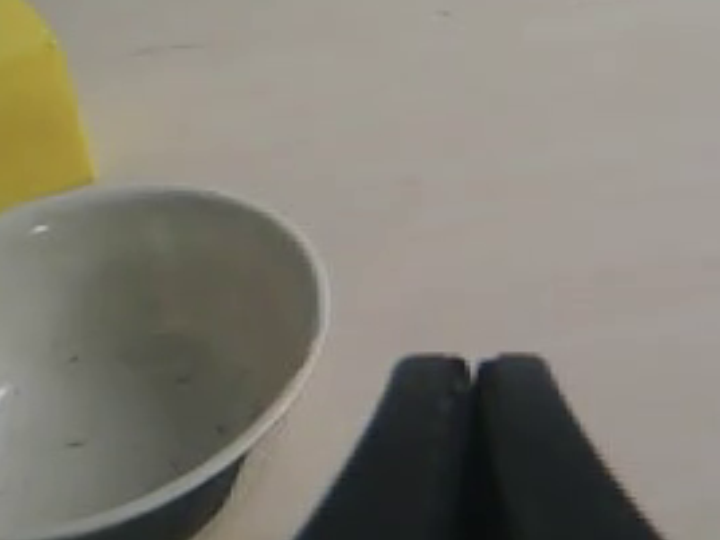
distance camera the surface at [589, 264]
In centimeters, please. A rough figure will do. Answer in a sentence. The distance between the lens and the surface at [589, 264] is 42cm.
From where this photo was taken, how far away is the surface at [616, 92] in centimeters? A rough figure will do. Tell me briefly. The surface at [616, 92] lies at roughly 49cm from the camera.
Camera-wise, the surface at [675, 345] or the surface at [702, 173], which is closer? Answer in a sentence. Between the surface at [675, 345] and the surface at [702, 173], the one more in the foreground is the surface at [675, 345].
Compute the depth of the surface at [390, 404] in camera coordinates. In centimeters, please. A rough figure will do. Answer in a sentence. Relative to the camera, the surface at [390, 404] sits at a depth of 11cm.
